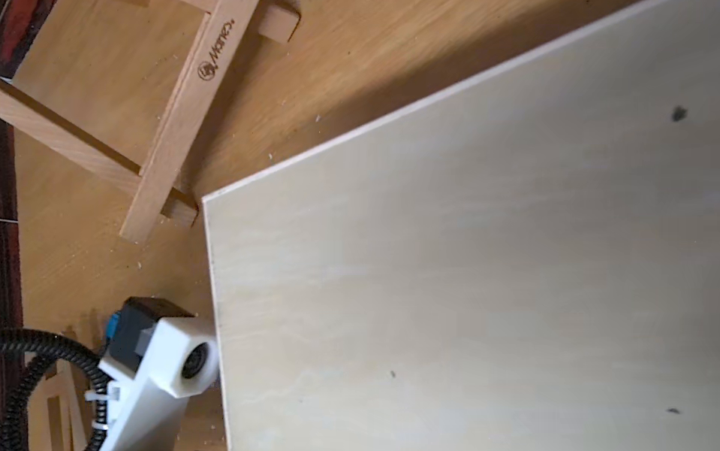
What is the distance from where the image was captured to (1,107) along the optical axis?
316 millimetres

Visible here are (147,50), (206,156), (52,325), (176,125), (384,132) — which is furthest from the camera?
(52,325)

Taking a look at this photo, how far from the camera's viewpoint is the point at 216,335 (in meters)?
0.24

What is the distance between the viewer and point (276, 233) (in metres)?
0.23

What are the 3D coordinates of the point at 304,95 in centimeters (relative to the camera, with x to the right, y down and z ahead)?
(-3.8, -7.4, 33.2)

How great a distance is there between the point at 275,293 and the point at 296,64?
0.559 ft

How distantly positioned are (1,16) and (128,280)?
18.61 inches

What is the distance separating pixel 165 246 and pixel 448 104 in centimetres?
30.7

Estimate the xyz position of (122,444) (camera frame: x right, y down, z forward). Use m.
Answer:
(-0.111, 0.095, 0.212)

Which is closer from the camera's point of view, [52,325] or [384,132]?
[384,132]

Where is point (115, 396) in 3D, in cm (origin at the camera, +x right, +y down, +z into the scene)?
(-11.6, 7.5, 21.8)

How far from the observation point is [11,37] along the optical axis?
72.0 centimetres

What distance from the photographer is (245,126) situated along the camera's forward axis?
14.42 inches

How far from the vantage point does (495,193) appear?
0.597 feet

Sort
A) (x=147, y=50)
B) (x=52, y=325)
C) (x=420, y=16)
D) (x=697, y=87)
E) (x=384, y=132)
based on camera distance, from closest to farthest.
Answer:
(x=697, y=87) < (x=384, y=132) < (x=420, y=16) < (x=147, y=50) < (x=52, y=325)

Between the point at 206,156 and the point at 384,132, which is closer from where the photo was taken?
the point at 384,132

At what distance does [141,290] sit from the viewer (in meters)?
0.44

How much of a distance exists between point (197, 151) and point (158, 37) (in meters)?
0.13

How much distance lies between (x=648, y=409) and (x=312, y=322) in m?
0.12

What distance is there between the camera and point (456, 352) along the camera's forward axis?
179mm

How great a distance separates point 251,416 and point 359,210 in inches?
3.91

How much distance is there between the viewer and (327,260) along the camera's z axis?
212 millimetres
